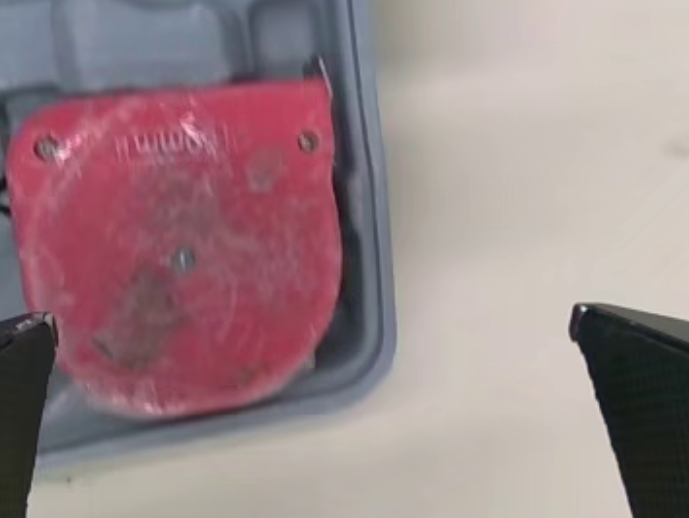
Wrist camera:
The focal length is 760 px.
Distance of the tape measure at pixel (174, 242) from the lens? roughly 5.5 in
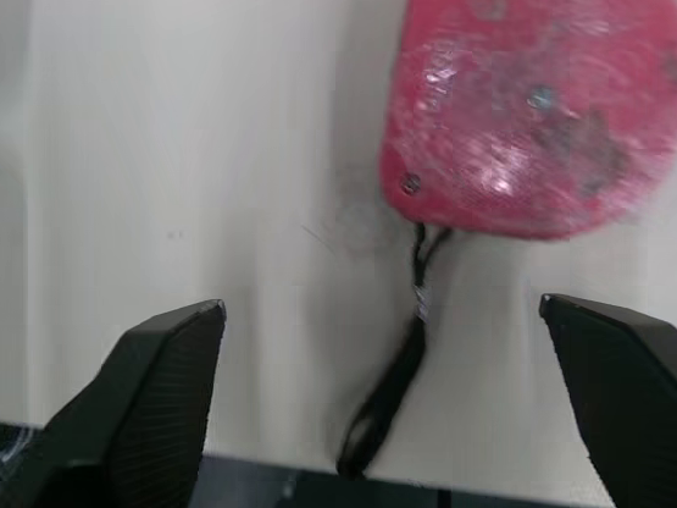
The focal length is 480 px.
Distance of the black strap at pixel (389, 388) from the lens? roughly 4.8 in
